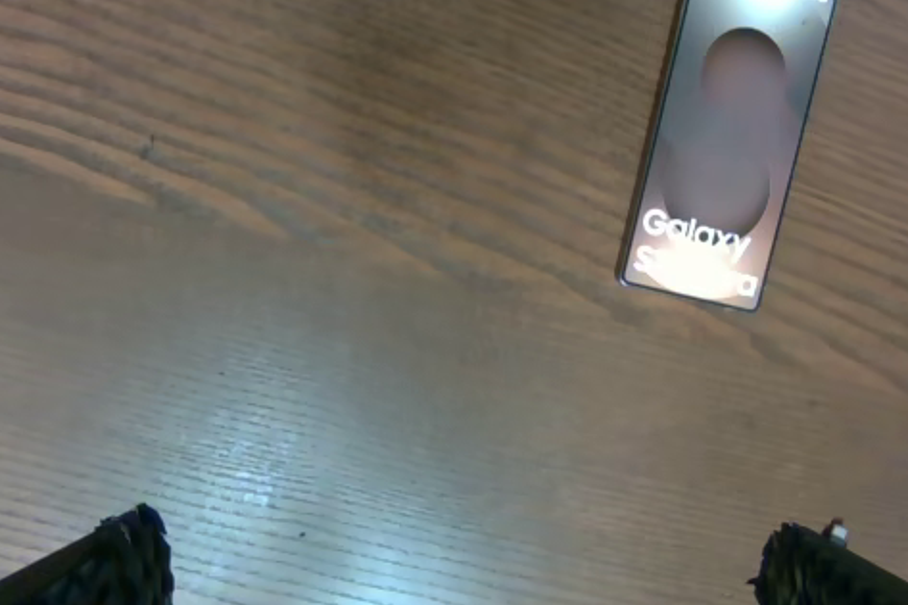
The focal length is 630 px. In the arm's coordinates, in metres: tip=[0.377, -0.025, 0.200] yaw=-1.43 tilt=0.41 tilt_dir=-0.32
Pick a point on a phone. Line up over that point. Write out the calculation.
Phone: pixel (722, 146)
Where the gripper would land: (380, 370)
Gap right in the image ≈ 0.166 m
Gap up in the image ≈ 0.110 m
Image right, in the arm's axes = (cos(yaw), sin(yaw)) = (cos(-1.43), sin(-1.43)) = (0.140, -0.990)
Image up, in the arm's axes = (-sin(yaw), cos(yaw)) = (0.990, 0.140)
Move = gap right * image right + gap up * image up = 0.166 * (0.140, -0.990) + 0.110 * (0.990, 0.140) = (0.132, -0.149) m
New position = tip + move = (0.377, -0.025) + (0.132, -0.149) = (0.509, -0.174) m
Length of the move = sqrt(0.132^2 + (-0.149)^2) = 0.199 m
Lined up before the move (within 0.02 m)? 0.199 >= 0.02, so no
